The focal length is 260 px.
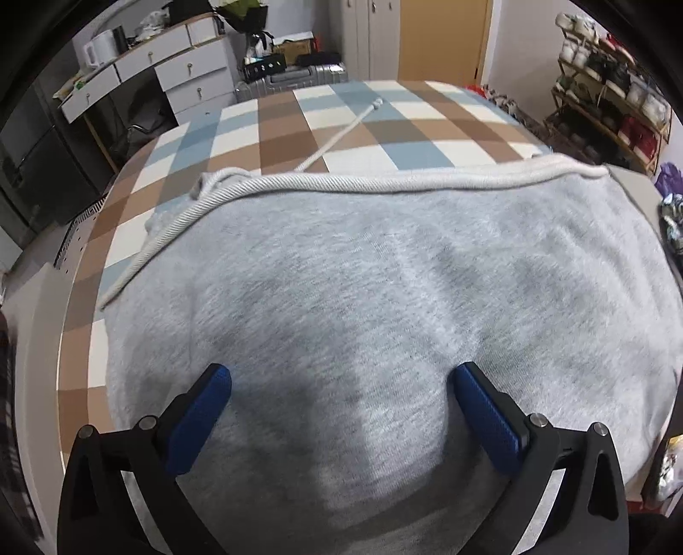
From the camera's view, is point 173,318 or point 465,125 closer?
point 173,318

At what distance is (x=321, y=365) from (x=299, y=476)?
1.76 inches

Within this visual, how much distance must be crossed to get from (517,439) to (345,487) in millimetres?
62

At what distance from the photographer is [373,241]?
0.378ft

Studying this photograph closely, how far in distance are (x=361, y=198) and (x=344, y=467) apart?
12.5 centimetres

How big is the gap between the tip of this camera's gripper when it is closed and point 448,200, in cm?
11.1

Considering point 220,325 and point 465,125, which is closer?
point 220,325

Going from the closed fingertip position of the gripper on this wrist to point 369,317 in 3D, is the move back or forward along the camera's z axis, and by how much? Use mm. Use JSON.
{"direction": "back", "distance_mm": 31}

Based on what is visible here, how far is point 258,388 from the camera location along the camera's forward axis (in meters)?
0.094

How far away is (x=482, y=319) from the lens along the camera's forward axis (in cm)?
10.6

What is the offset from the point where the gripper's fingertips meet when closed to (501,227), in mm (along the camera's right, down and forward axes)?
(94, -74, 1)

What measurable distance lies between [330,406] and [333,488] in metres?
0.033

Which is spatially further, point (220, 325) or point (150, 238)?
point (150, 238)

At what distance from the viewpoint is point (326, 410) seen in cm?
8.8

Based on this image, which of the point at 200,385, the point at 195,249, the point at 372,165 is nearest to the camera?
the point at 200,385

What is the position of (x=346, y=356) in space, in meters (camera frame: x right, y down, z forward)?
(0.002, 0.022, 0.094)

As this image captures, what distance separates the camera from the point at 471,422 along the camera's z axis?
0.273 feet

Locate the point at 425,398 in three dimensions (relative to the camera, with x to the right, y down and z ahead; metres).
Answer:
(0.031, 0.039, 0.091)

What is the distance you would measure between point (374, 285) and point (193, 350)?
85 mm

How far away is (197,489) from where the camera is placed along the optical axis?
3.06 inches

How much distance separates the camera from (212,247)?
0.123 metres

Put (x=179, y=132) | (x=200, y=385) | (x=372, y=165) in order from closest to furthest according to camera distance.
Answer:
(x=200, y=385) → (x=372, y=165) → (x=179, y=132)

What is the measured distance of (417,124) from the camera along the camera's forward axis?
260mm

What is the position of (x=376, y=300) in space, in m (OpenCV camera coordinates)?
(0.014, 0.003, 0.103)

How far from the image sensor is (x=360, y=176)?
5.32 inches

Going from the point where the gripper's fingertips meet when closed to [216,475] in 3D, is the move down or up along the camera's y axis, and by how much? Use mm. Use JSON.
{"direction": "down", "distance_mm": 39}

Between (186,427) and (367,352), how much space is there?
0.227 feet
